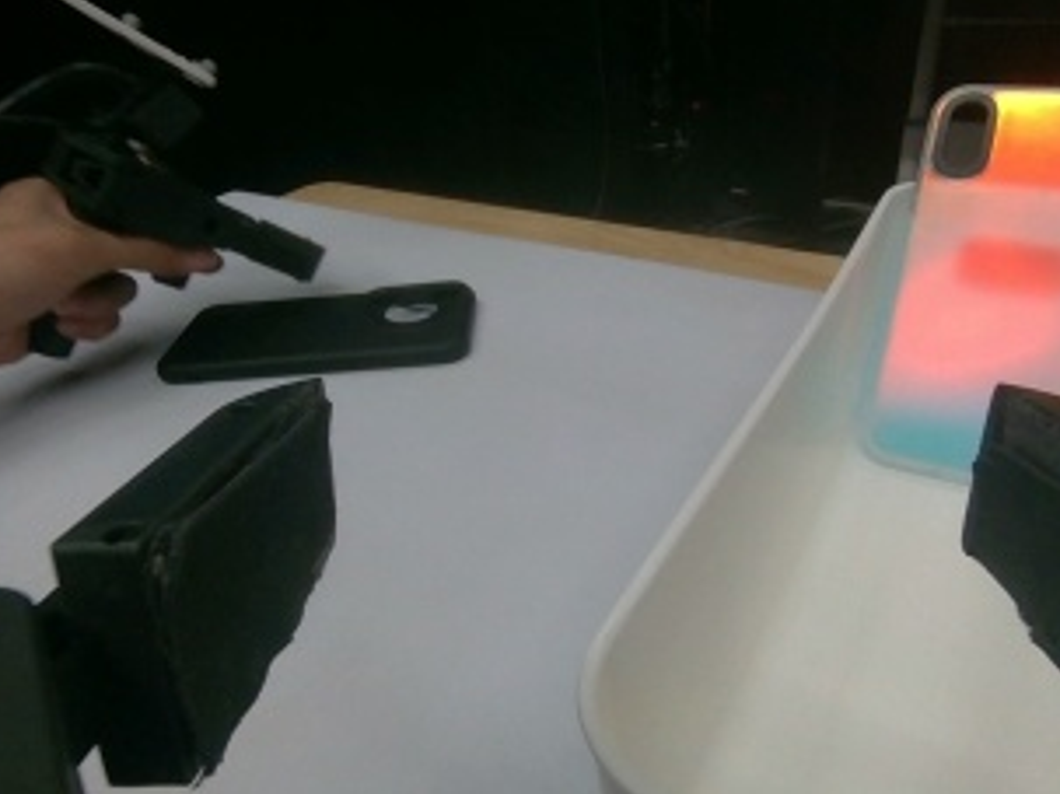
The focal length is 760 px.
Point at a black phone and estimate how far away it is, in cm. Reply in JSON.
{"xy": [400, 323], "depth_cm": 41.2}
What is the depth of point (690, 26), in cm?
190.0
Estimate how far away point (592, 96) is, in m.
1.498
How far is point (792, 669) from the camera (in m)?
0.225
